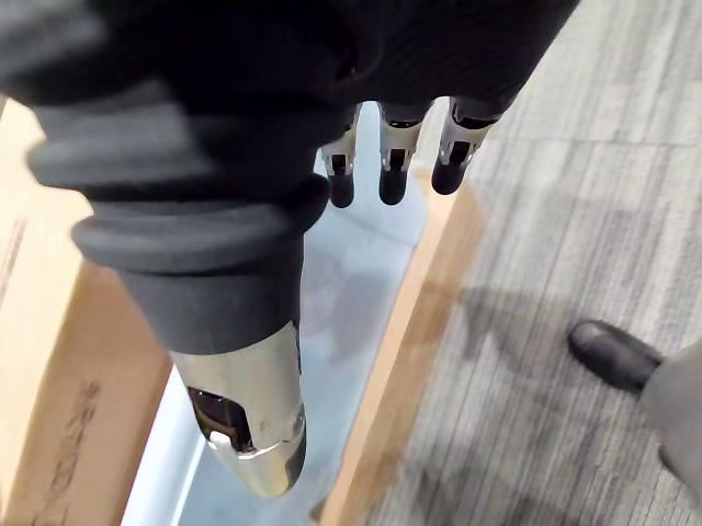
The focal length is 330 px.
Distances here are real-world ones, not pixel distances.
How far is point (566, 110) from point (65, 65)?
71.9cm

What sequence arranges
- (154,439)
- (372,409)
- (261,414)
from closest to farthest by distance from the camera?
(261,414)
(154,439)
(372,409)

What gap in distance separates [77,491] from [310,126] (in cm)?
22.8

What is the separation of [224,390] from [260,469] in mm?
27

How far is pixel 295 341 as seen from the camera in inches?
2.87

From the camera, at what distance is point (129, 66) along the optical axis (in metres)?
0.038

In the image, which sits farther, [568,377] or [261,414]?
[568,377]

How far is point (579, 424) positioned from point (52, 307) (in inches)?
24.63

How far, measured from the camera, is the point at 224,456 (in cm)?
7.7

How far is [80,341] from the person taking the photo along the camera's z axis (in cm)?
16.2

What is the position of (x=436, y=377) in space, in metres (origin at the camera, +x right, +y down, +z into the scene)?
(0.168, 0.188, 0.605)

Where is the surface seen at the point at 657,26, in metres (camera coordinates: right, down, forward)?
(0.503, -0.396, 0.519)

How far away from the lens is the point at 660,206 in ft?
1.589

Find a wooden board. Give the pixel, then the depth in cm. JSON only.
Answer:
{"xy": [399, 362], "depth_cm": 50.1}

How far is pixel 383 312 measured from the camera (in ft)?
1.498

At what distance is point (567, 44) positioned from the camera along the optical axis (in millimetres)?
585

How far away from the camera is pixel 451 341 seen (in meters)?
0.603

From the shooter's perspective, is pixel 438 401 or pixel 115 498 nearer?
pixel 115 498
